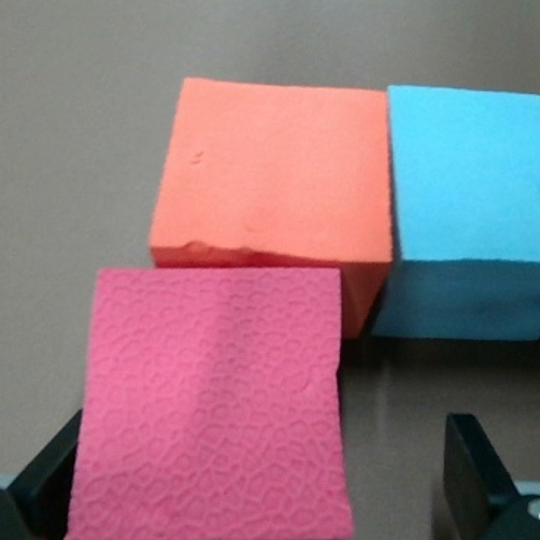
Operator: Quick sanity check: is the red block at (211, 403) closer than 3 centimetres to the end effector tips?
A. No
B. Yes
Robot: A.
